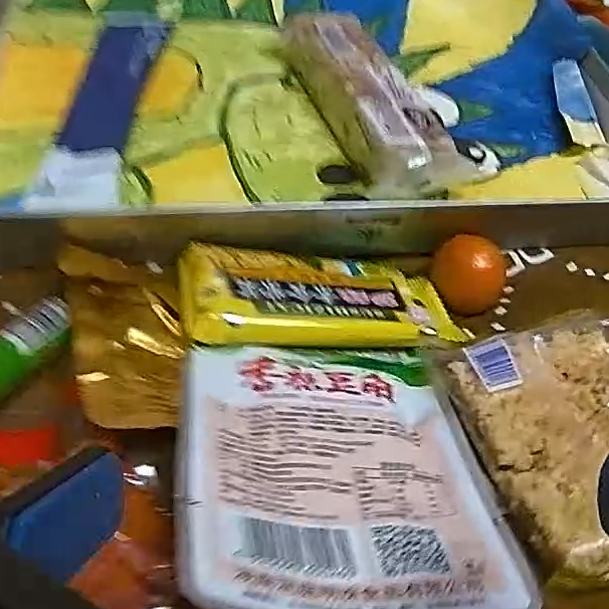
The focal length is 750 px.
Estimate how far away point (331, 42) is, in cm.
39.2
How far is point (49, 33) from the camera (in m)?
0.405
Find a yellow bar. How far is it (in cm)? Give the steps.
Pixel: (312, 301)
Edge pixels: (179, 295), (442, 302)
Span in pixels = √((442 - 179)² + (302 - 295)²) = 263 px
Actual span ≈ 11.1 cm
Depth = focal length · actual span / span in pixels = 750 · 11.1 / 263 = 31.7 cm
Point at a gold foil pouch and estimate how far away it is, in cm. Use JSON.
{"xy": [126, 362], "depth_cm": 24.0}
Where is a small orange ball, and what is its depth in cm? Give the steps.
Pixel: (467, 271)
Edge pixels: (450, 238), (492, 309)
Span in pixels = √((492 - 450)² + (309 - 238)²) = 82 px
Actual span ≈ 3.6 cm
Depth = focal length · actual span / span in pixels = 750 · 3.6 / 82 = 32.9 cm
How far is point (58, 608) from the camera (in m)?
0.068
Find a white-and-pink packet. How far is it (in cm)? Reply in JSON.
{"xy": [347, 482], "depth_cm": 22.6}
